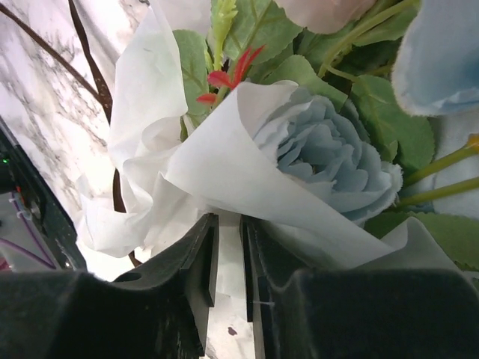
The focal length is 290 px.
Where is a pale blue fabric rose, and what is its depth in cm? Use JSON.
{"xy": [315, 145], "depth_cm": 9.7}
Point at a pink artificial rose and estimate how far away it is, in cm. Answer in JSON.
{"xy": [325, 16], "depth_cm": 9.0}
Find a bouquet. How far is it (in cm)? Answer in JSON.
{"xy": [318, 119], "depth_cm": 9.6}
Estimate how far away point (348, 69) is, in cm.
10.8
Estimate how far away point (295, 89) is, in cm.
9.6
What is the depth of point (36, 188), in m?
0.44
